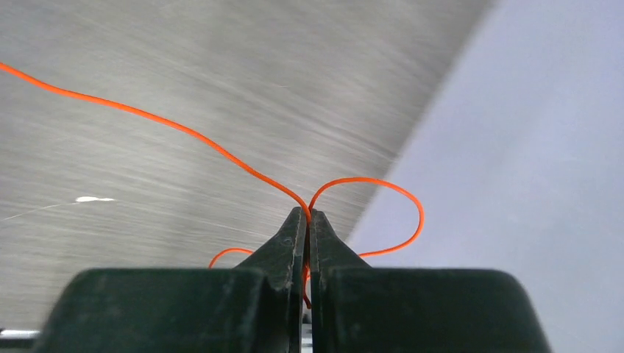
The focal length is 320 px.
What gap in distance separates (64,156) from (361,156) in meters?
0.280

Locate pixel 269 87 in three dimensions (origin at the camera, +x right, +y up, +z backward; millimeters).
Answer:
(-41, 82, -292)

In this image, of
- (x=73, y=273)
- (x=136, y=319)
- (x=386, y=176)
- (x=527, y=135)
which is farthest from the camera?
(x=386, y=176)

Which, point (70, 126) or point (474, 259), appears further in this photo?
point (474, 259)

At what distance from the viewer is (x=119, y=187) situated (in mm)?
277

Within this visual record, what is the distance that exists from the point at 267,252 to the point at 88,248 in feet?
0.925

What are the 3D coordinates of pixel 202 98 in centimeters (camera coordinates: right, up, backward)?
(-9.6, 6.8, -27.3)

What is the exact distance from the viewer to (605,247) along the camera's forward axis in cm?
25.2

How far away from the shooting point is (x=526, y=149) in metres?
0.318

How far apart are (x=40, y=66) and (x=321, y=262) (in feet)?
0.848

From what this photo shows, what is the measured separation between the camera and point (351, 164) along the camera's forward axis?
36.8cm

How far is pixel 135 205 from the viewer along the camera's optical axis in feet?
0.948

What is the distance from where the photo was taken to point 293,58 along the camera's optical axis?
0.947ft

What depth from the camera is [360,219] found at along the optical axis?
1.358 feet

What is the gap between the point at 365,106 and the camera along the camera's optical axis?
34.1 cm

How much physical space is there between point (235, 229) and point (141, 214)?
3.66 inches

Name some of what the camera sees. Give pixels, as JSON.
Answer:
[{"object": "orange cable", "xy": [169, 123]}]

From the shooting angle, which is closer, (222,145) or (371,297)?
(371,297)
